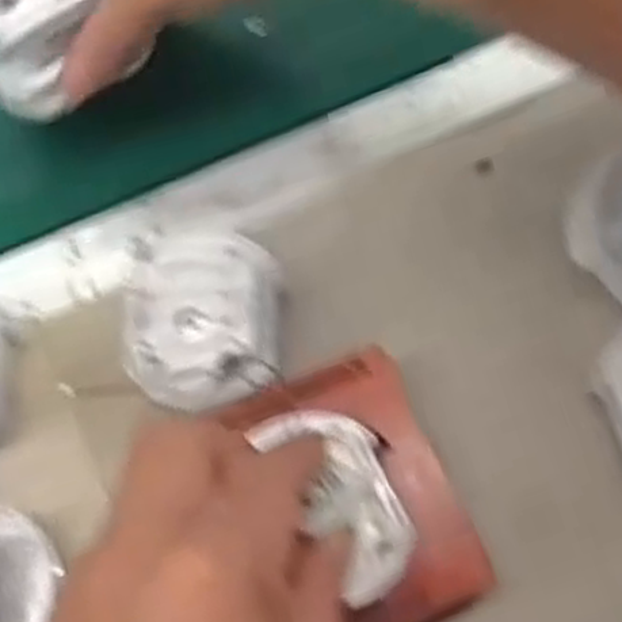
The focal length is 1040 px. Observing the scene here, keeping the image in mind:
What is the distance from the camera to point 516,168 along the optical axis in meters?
0.451

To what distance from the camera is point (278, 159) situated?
46.7 cm

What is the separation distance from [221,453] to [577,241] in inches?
7.26

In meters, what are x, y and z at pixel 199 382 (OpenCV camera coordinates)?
(-0.040, 0.026, 0.382)

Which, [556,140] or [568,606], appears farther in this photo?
[556,140]

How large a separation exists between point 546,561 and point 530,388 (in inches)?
2.72

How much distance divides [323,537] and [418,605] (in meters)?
0.066

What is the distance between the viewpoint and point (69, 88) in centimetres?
42.8

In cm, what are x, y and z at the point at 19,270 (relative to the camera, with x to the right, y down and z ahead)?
(-12.2, -1.7, 45.0)

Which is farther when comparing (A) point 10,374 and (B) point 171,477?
(A) point 10,374

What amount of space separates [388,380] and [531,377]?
0.067 meters

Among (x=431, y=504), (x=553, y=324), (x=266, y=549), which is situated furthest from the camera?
(x=553, y=324)

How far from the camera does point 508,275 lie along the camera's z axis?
446mm

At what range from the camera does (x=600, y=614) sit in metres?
0.397

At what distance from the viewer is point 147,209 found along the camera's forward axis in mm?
456

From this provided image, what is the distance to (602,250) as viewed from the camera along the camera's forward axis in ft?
1.328

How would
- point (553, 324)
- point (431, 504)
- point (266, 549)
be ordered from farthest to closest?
point (553, 324)
point (431, 504)
point (266, 549)

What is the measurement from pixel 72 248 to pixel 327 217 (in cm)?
11.0

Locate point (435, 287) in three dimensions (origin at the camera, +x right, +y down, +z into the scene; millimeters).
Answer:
(55, -10, 454)

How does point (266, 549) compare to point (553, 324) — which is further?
point (553, 324)

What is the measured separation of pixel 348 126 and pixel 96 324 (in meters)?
0.141

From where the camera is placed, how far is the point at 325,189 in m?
0.464

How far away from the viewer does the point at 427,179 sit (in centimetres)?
46.1
